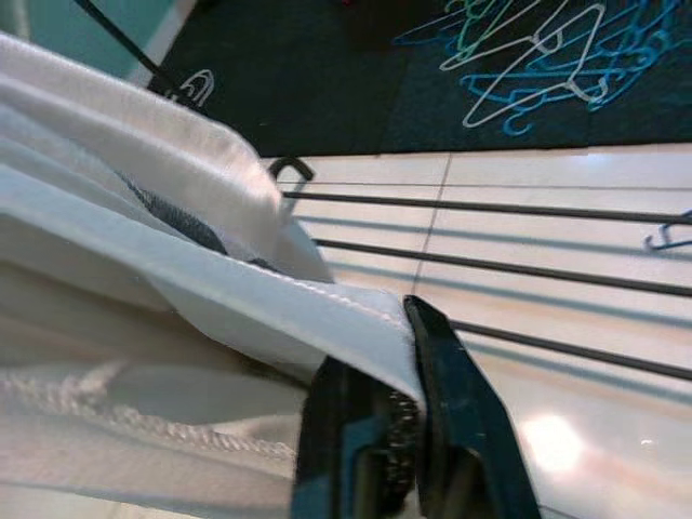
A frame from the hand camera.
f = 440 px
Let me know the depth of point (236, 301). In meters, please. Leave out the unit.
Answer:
0.068
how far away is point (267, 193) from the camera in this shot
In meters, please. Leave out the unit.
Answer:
0.154
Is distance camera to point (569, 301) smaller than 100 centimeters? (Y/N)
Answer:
Y.
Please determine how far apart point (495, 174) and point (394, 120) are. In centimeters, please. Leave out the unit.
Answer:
29.4
